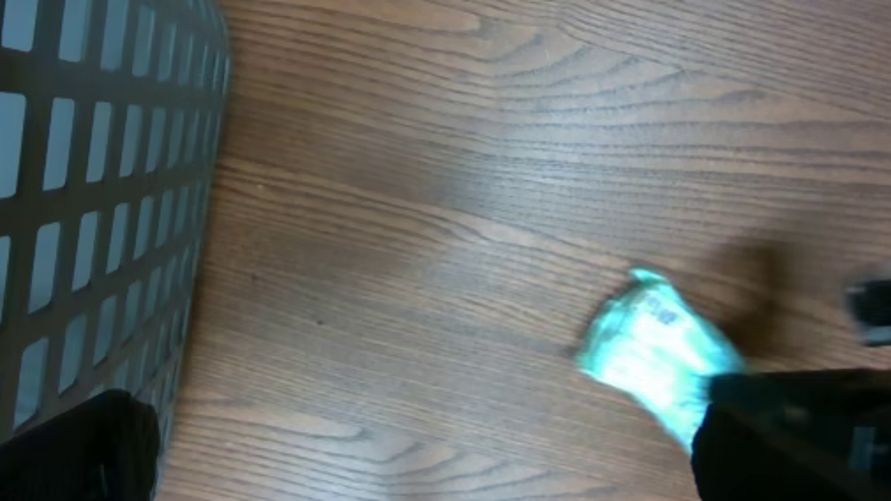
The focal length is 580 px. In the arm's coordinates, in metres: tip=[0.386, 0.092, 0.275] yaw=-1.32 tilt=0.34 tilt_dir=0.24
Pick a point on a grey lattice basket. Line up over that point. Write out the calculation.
Grey lattice basket: pixel (94, 78)
Going straight down, the gripper lands at: (417, 225)
Gap right in the image ≈ -0.098 m
Gap up in the image ≈ 0.066 m
Image right, in the arm's axes = (cos(yaw), sin(yaw)) = (cos(-1.32), sin(-1.32)) = (0.248, -0.969)
Image up, in the arm's axes = (-sin(yaw), cos(yaw)) = (0.969, 0.248)
Move = gap right * image right + gap up * image up = -0.098 * (0.248, -0.969) + 0.066 * (0.969, 0.248) = (0.040, 0.111) m
New position = tip + move = (0.386, 0.092) + (0.040, 0.111) = (0.426, 0.203) m
Length of the move = sqrt(0.040^2 + 0.111^2) = 0.118 m
Already lined up (within 0.02 m)? 0.118 >= 0.02, so no
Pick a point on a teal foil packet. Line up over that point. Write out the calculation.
Teal foil packet: pixel (655, 353)
Going straight down, the gripper lands at: (417, 225)
Gap right in the image ≈ 0.148 m
Gap up in the image ≈ -0.073 m
Image right, in the arm's axes = (cos(yaw), sin(yaw)) = (cos(-1.32), sin(-1.32)) = (0.248, -0.969)
Image up, in the arm's axes = (-sin(yaw), cos(yaw)) = (0.969, 0.248)
Move = gap right * image right + gap up * image up = 0.148 * (0.248, -0.969) + (-0.073) * (0.969, 0.248) = (-0.034, -0.162) m
New position = tip + move = (0.386, 0.092) + (-0.034, -0.162) = (0.352, -0.070) m
Length of the move = sqrt((-0.034)^2 + (-0.162)^2) = 0.166 m
Already lined up (within 0.02 m)? 0.166 >= 0.02, so no
